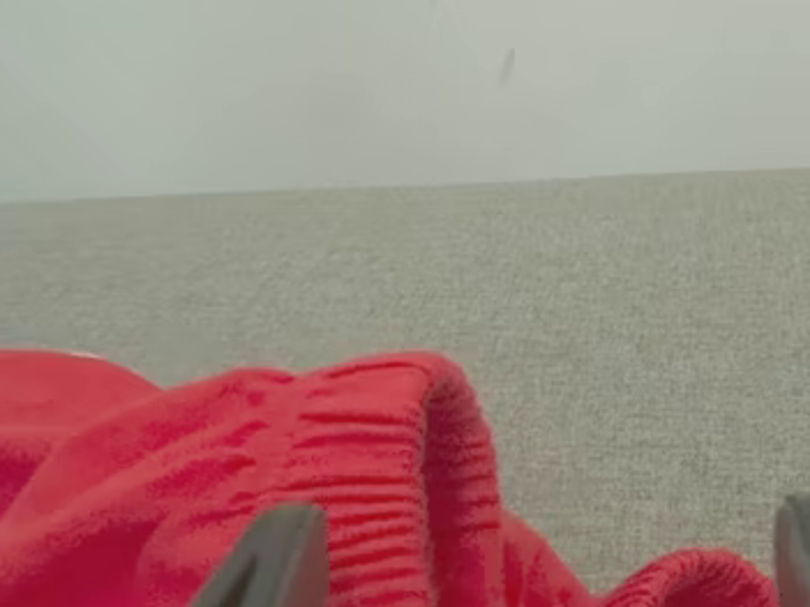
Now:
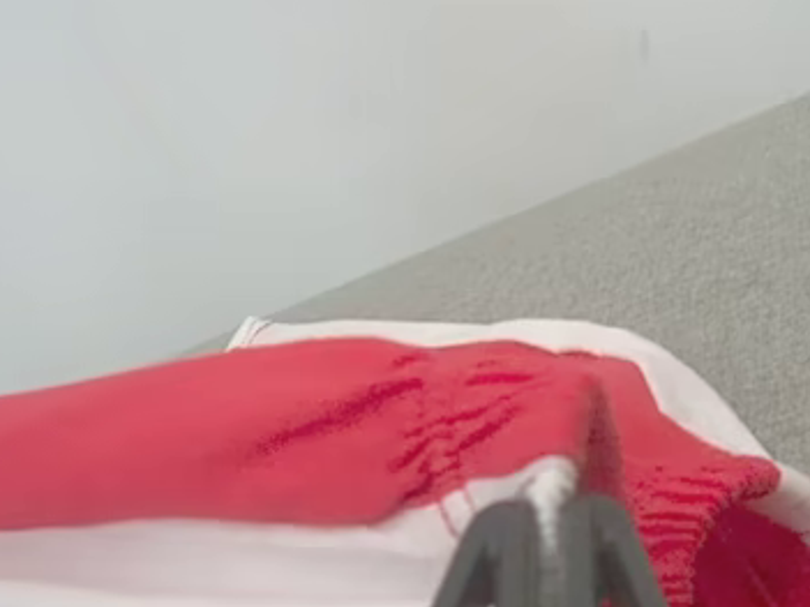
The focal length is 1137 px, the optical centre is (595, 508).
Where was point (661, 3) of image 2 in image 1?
[536, 30]
